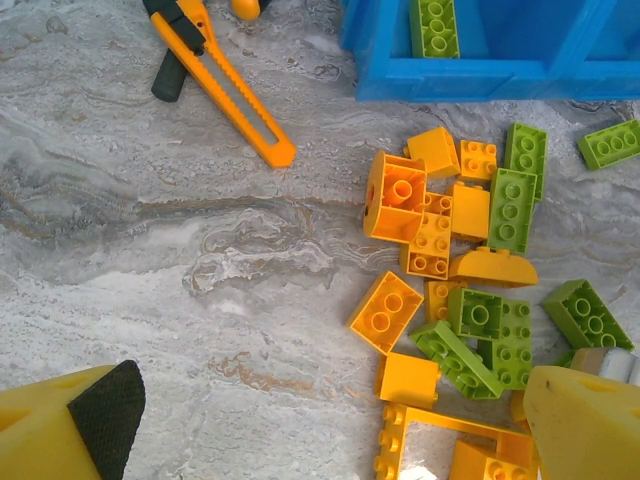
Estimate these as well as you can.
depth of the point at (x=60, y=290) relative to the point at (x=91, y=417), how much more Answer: 0.175 m
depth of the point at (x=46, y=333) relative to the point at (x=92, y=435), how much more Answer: 0.168 m
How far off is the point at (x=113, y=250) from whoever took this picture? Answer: 0.261 m
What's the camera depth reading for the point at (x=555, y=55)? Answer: 0.278 m
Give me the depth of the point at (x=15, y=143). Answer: 0.263 m
